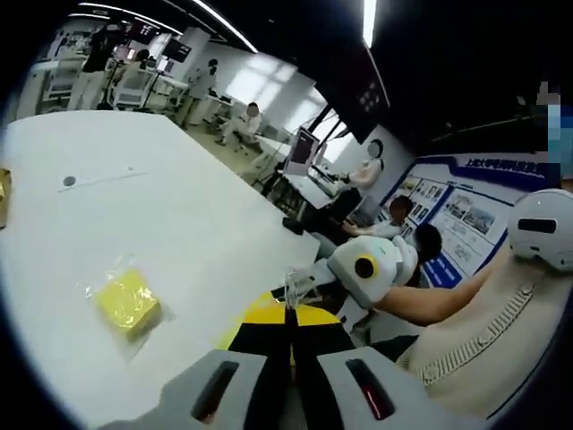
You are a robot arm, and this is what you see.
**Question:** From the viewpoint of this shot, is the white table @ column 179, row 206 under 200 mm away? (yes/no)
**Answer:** No.

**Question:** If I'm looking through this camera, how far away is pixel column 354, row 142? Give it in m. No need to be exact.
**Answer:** 4.24 m.

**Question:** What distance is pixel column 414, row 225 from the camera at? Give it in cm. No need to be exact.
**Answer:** 227 cm.

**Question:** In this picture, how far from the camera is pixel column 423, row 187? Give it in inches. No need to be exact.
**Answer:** 103 in.

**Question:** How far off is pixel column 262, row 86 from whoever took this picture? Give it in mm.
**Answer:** 4237 mm.

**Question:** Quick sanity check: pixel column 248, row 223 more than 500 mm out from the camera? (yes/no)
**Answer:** Yes.

